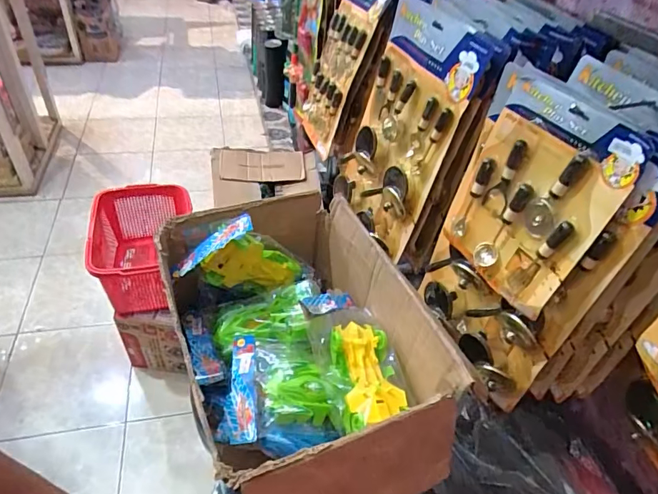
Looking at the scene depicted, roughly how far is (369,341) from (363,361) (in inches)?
1.21

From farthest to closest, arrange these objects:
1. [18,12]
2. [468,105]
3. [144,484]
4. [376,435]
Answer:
1. [18,12]
2. [144,484]
3. [468,105]
4. [376,435]

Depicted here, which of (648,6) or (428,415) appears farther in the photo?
(648,6)

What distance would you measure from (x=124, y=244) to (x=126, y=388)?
1.538ft

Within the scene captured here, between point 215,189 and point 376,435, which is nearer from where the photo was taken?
point 376,435

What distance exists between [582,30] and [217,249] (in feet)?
2.266

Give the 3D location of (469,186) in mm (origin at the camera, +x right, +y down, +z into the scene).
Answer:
(225, -98, 740)

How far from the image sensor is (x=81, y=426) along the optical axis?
4.467 ft

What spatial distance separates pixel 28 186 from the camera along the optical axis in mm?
1992

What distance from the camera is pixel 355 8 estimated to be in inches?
40.63

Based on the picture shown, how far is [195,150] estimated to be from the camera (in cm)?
243.5

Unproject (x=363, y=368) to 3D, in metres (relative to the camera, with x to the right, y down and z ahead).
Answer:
(0.048, 0.172, 0.649)

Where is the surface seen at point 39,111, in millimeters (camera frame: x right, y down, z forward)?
(-1547, -726, 2369)

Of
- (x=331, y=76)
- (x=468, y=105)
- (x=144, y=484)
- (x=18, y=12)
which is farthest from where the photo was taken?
(x=18, y=12)

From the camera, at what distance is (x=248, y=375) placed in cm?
64.9

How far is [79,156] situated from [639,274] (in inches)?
97.00

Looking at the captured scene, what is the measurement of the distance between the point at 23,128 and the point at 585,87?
2.352m

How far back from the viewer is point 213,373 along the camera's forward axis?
0.698 meters

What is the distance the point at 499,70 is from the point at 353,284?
0.429 m

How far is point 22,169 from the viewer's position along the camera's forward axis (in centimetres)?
195.0

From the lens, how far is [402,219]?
0.903m

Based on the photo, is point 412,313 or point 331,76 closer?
point 412,313

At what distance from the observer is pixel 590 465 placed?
33.34 inches
